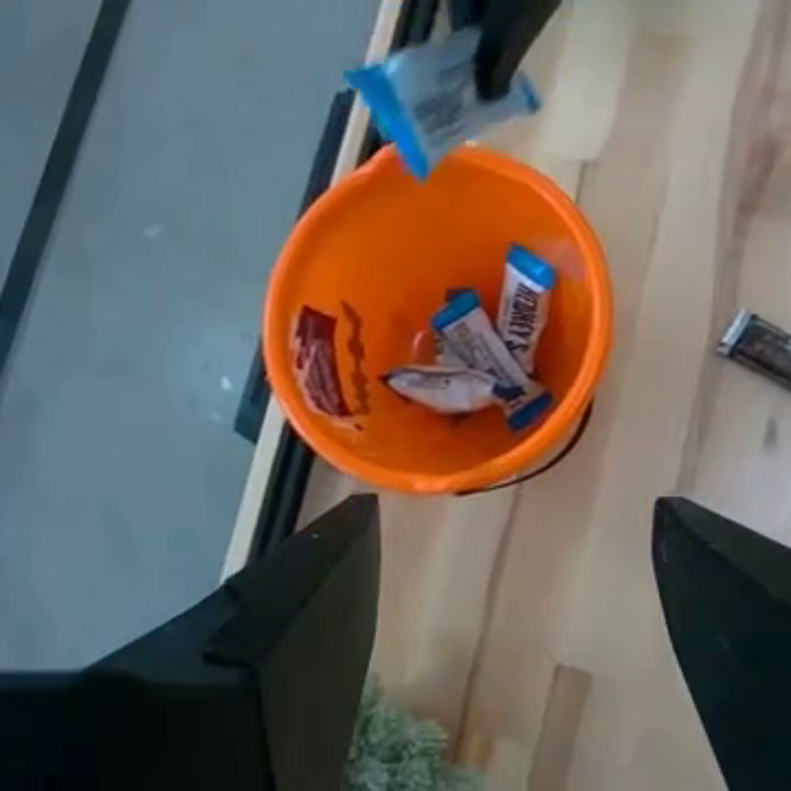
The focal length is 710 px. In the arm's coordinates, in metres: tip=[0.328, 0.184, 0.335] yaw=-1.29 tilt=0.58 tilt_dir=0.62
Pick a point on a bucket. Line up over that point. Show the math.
Bucket: pixel (438, 319)
Going straight down, the gripper lands at: (594, 541)
Gap right in the image ≈ -0.087 m
Gap up in the image ≈ 0.134 m
Image right, in the arm's axes = (cos(yaw), sin(yaw)) = (cos(-1.29), sin(-1.29)) = (0.277, -0.961)
Image up, in the arm's axes = (-sin(yaw), cos(yaw)) = (0.961, 0.277)
Move = gap right * image right + gap up * image up = -0.087 * (0.277, -0.961) + 0.134 * (0.961, 0.277) = (0.105, 0.121) m
Goal = tip + move = (0.328, 0.184) + (0.105, 0.121) = (0.433, 0.305) m
Length of the move = sqrt(0.105^2 + 0.121^2) = 0.160 m
Lined up to begin with (within 0.02 m)? 0.160 >= 0.02, so no
